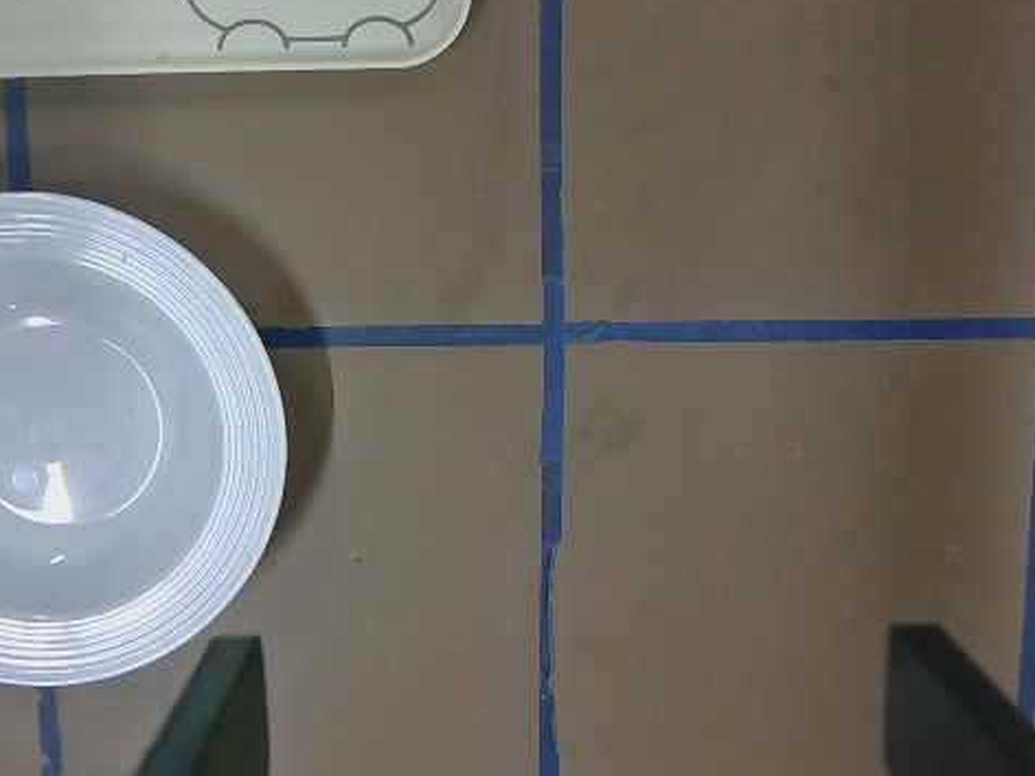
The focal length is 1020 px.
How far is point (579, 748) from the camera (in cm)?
50.7
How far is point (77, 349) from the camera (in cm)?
46.9
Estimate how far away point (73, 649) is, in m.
0.47
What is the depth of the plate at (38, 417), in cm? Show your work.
Actual span ≈ 22.4 cm
Edge pixels: (36, 194), (36, 682)
Span in the image = 682 − 194 = 488 px
Depth = focal length × actual span / span in the image = 1020 × 22.4 / 488 = 46.8 cm
